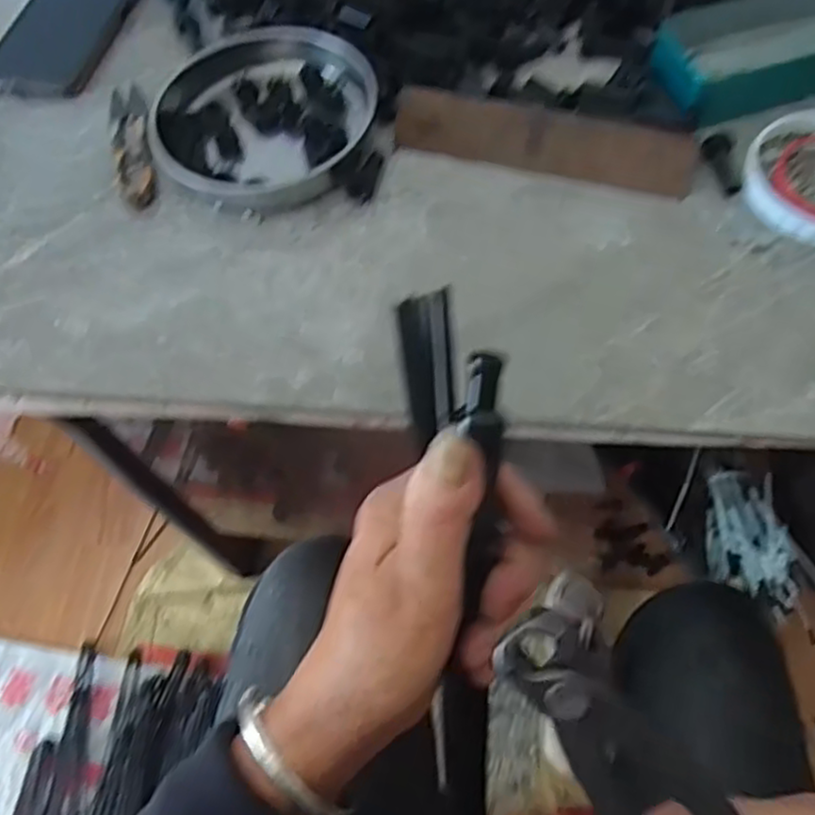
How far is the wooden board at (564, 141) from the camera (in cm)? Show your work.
Edges: (396, 113), (696, 168)
Real size ≈ 18.8 cm
Apparent size = √((696 − 396)² + (168 − 113)²) = 305 px
Focal length ≈ 700 px
Depth = focal length × real size ÷ apparent size = 700 × 18.8 ÷ 305 = 43.1 cm
